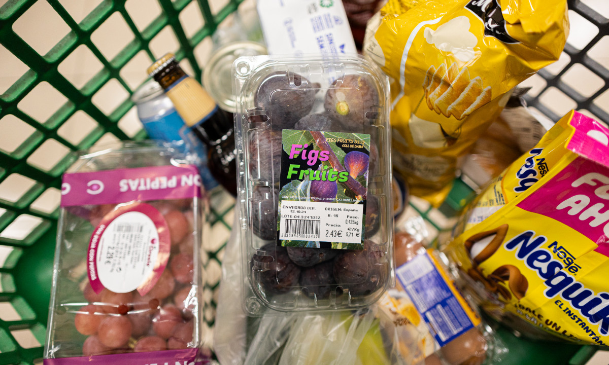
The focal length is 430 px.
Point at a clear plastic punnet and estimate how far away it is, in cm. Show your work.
Location: (313, 183)
Edges: (309, 57), (316, 309)
Size in the image = sqrt((316 - 309)^2 + (309 - 57)^2) = 252 px
Physical size ≈ 19.0 cm
Distance from the camera = focal length * physical size / size in the image = 430 * 19.0 / 252 = 32.4 cm
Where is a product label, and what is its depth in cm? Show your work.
Location: (130, 185)
Edges: (62, 190), (200, 179)
Size in the image = sqrt((200 - 62)^2 + (190 - 179)^2) = 138 px
Physical size ≈ 11.9 cm
Distance from the camera = focal length * physical size / size in the image = 430 * 11.9 / 138 = 37.1 cm
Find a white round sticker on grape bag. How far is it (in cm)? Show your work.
Location: (129, 250)
Edges: (100, 291), (153, 207)
Size in the image = sqrt((153 - 100)^2 + (291 - 207)^2) = 99 px
Physical size ≈ 8.3 cm
Distance from the camera = focal length * physical size / size in the image = 430 * 8.3 / 99 = 36.1 cm
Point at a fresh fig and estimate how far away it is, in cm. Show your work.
Location: (285, 98)
Edges: (256, 103), (317, 90)
Size in the image = sqrt((317 - 256)^2 + (103 - 90)^2) = 62 px
Physical size ≈ 4.8 cm
Distance from the camera = focal length * physical size / size in the image = 430 * 4.8 / 62 = 33.3 cm
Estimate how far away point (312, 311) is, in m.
0.342
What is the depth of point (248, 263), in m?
0.331
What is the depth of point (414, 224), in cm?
46.2
